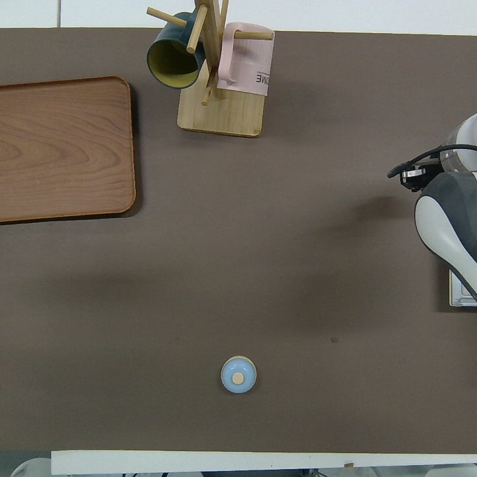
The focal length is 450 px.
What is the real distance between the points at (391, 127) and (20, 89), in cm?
72.3
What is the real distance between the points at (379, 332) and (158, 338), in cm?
41.4
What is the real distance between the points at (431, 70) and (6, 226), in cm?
86.8
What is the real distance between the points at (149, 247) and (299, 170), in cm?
32.2
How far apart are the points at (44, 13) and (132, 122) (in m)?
0.286
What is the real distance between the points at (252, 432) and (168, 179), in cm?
49.5
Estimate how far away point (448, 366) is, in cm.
83.7
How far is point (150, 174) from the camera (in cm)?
86.5
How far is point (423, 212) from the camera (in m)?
0.504
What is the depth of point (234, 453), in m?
0.817
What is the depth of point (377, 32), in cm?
88.6
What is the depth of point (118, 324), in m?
0.841
